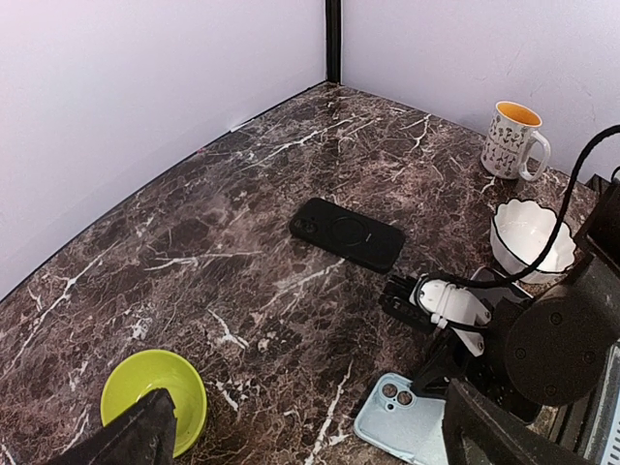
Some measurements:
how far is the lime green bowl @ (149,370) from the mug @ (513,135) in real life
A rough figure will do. 61 centimeters
